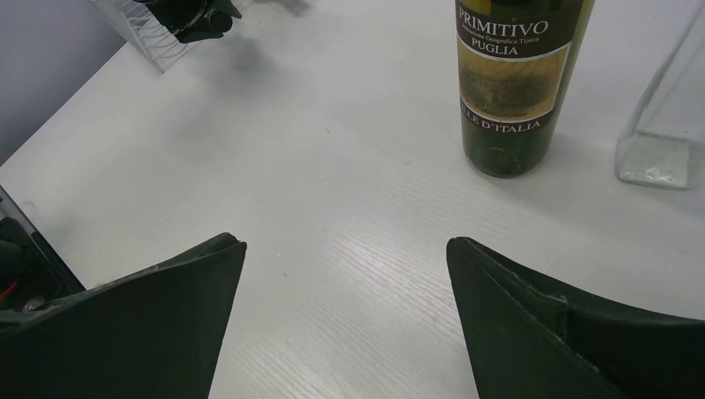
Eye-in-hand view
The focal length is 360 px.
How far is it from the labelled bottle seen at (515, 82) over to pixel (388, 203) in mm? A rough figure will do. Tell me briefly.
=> The Euclidean distance from the labelled bottle seen at (515, 82) to pixel (388, 203) measures 163 millimeters.
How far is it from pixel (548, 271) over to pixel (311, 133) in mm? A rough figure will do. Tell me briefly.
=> The Euclidean distance from pixel (548, 271) to pixel (311, 133) measures 277 millimeters.
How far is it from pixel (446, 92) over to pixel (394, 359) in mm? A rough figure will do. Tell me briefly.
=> The Euclidean distance from pixel (446, 92) to pixel (394, 359) measures 271 millimeters.
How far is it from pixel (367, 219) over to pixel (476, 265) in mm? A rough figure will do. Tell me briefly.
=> The Euclidean distance from pixel (367, 219) to pixel (476, 265) measures 229 millimeters.
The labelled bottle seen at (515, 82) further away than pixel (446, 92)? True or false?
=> False.
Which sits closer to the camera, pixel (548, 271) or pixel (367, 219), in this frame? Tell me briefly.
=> Pixel (548, 271) and pixel (367, 219) differ in depth, and the closer of them is pixel (548, 271).
